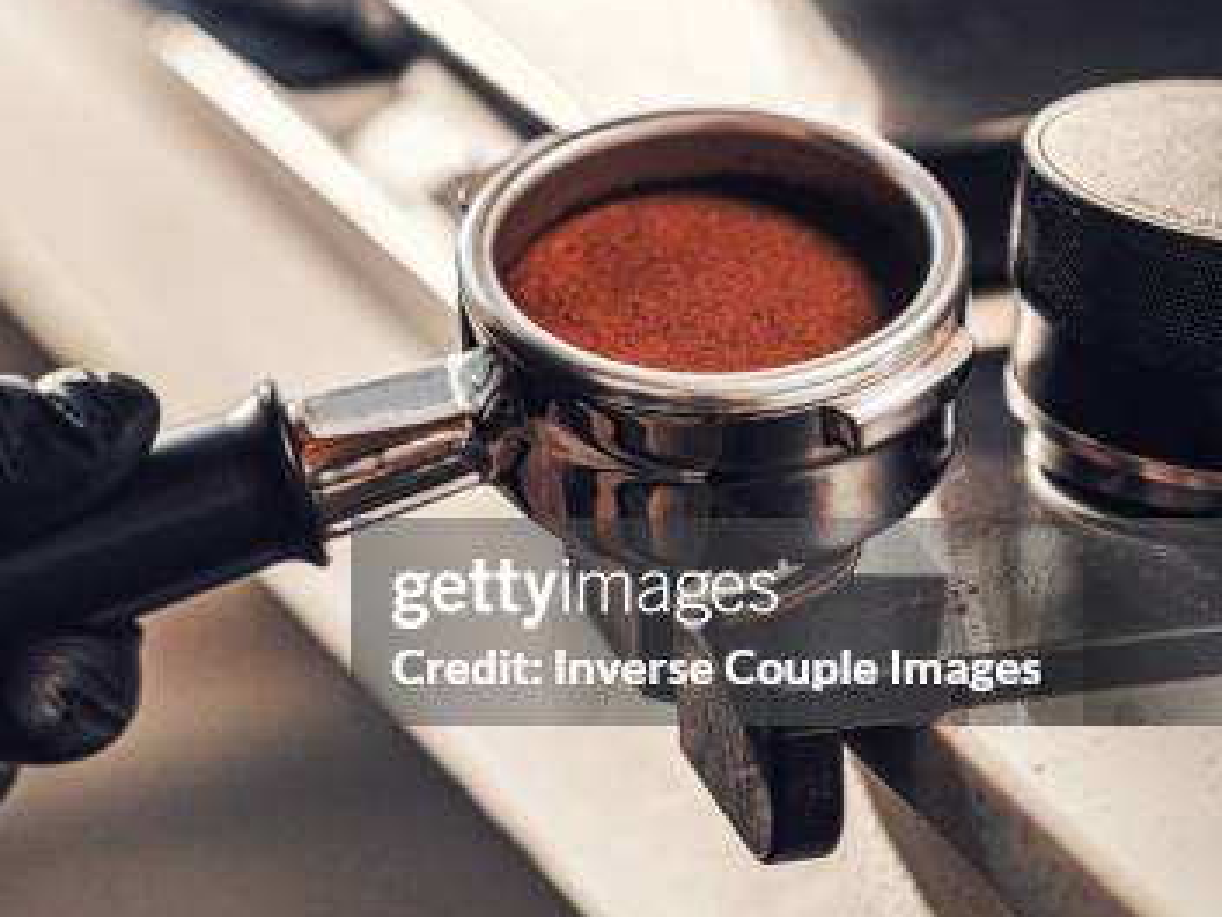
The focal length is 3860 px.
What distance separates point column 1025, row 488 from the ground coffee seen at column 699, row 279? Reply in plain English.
About 6.2 cm.
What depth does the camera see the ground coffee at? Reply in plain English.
That's 54.3 cm.
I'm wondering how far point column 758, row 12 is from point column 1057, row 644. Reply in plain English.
I'd say 19.4 cm.
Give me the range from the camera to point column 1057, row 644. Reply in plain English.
About 53.9 cm from the camera.
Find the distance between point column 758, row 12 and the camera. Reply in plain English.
The depth is 70.3 cm.
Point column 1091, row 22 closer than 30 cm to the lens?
no
